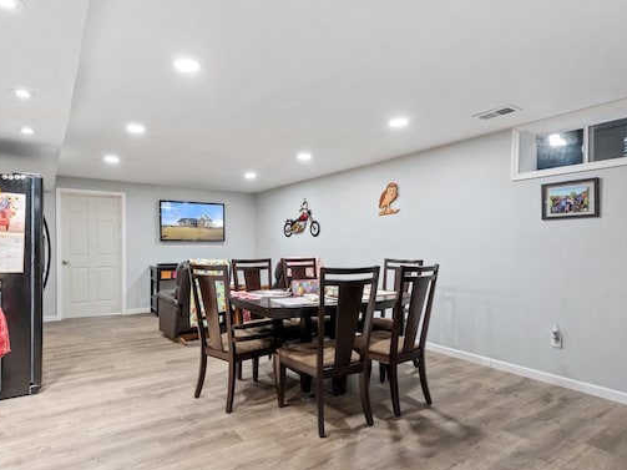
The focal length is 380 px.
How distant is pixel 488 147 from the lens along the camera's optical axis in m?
4.01

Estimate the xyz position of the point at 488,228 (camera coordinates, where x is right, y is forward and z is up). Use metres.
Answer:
(1.72, 3.99, 0.06)

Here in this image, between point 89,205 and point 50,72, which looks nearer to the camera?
point 50,72

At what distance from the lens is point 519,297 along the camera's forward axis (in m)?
3.73

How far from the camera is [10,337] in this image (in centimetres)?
272

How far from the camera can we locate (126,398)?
9.28ft

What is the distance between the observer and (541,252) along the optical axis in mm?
3590

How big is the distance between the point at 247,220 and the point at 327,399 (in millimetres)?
5292

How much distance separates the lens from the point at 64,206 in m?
5.84

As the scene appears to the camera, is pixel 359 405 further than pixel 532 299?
No

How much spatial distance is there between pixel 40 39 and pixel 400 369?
3.68 meters

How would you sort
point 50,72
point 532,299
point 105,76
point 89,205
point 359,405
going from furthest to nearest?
point 89,205, point 532,299, point 359,405, point 105,76, point 50,72

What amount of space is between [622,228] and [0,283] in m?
4.71

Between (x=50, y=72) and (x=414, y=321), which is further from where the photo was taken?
(x=414, y=321)

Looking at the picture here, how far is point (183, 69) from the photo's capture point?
2364 millimetres

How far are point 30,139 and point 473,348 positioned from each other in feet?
15.2

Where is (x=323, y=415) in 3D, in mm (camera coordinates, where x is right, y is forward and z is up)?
(56, 2418, -1148)

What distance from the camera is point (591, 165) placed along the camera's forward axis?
3.33 meters

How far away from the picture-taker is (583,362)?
10.9 ft

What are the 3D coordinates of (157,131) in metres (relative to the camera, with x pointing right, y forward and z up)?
(-1.52, 3.62, 1.00)

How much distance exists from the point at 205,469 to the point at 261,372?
161cm

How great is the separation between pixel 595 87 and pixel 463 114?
863mm

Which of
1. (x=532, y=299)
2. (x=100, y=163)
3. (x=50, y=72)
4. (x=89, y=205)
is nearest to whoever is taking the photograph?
(x=50, y=72)
